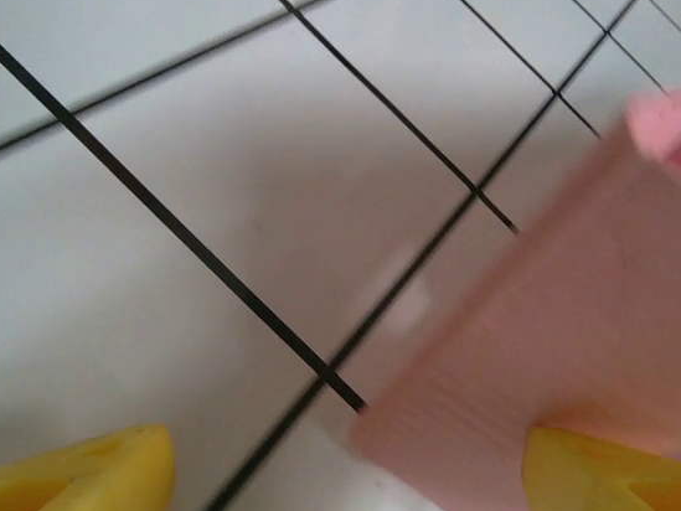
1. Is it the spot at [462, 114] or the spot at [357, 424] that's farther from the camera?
the spot at [462, 114]
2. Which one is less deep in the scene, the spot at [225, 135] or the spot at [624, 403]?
the spot at [624, 403]
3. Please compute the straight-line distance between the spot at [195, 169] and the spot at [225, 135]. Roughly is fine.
about 17 millimeters
